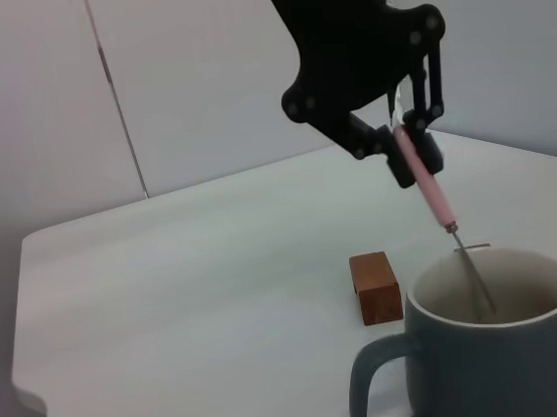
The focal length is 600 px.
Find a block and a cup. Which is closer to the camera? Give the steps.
Block: at (375, 289), depth ~ 41.8 cm
Cup: at (512, 393), depth ~ 26.7 cm
Comparison: 26.7 < 41.8
Closer to the camera: cup
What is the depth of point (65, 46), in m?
0.729
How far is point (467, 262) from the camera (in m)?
0.320
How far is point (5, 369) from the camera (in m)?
0.754
